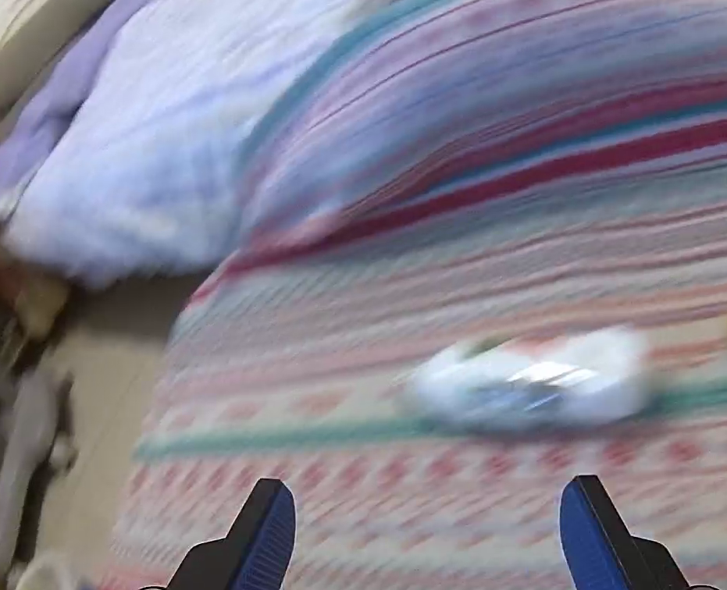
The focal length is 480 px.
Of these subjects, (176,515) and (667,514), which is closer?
(667,514)

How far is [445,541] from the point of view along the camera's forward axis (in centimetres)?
21.7

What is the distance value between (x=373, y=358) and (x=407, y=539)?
0.119 metres

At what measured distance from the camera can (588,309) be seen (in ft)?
0.806

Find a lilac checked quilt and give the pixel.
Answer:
[242,94]

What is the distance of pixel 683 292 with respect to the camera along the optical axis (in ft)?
0.712

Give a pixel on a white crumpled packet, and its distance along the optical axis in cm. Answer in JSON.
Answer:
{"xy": [538, 389], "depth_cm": 20.7}

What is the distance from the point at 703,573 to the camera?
0.141 meters

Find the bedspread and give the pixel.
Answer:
(507,213)

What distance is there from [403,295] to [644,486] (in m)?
0.195

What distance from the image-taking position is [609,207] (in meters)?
0.270

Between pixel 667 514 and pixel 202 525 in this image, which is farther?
pixel 202 525

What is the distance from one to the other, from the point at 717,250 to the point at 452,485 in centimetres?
18.3

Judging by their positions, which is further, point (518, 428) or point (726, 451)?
point (518, 428)

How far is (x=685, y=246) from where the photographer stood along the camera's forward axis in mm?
229

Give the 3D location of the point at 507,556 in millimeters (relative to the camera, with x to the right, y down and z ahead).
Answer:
(61, 115, 196)

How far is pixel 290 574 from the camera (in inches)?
10.05

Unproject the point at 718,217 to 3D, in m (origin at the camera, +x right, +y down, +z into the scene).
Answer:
(0.190, -0.046, 0.224)

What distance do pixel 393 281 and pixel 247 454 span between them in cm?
15.6

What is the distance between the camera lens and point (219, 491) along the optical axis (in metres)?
0.329
